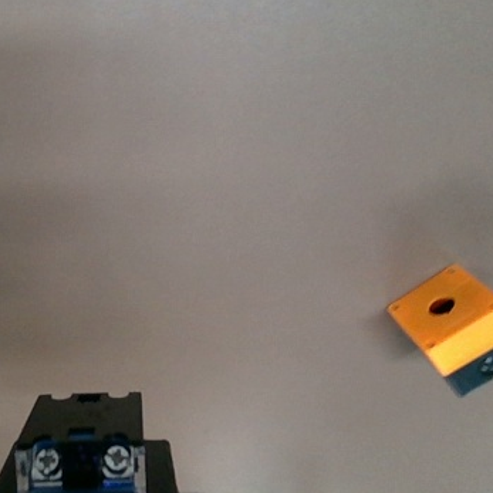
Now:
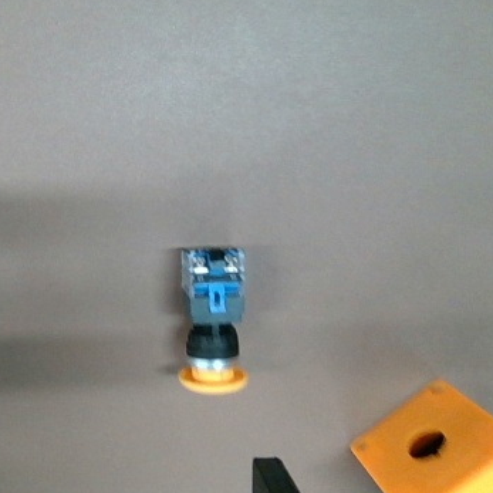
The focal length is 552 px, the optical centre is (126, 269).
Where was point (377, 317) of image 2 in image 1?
[418, 222]
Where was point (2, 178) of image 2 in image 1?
[173, 123]
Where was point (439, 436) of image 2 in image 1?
[451, 301]
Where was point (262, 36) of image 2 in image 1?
[366, 24]
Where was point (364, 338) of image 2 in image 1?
[407, 236]
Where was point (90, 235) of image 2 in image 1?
[230, 163]
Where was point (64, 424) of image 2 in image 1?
[199, 289]
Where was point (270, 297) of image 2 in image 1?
[347, 207]
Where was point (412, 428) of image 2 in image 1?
[433, 296]
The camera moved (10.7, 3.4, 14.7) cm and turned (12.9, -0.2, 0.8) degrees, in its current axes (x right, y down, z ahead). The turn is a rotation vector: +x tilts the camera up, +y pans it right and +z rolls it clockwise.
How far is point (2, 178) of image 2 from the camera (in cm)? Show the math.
Same point in image 1: (173, 123)
Lens distortion: small
Corrected for the turn = (173, 123) rotated by (-12.9, 0.2, -0.8) degrees = (172, 250)
Shift in x = 172 - 2 = 170 px
Pixels from centre = 172 - 126 = 46 px
Depth = (focal length × move right - pixels from centre × move ahead) / shift = (552 × 10.7 - 46 × 14.7) / 170 = (5906.4 - 676.2) / 170 = 5230.2 / 170 = 30.8 cm
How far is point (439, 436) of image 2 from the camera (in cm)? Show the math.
Same point in image 1: (451, 301)
Lens distortion: small
Corrected for the turn = (451, 301) rotated by (-12.9, 0.2, -0.8) degrees = (468, 425)
Shift in x = 468 - 439 = 29 px
Pixels from centre = 468 - 126 = 342 px
Depth = (focal length × move right - pixels from centre × move ahead) / shift = (552 × 10.7 - 342 × 14.7) / 29 = (5906.4 - 5027.4) / 29 = 879 / 29 = 30.3 cm
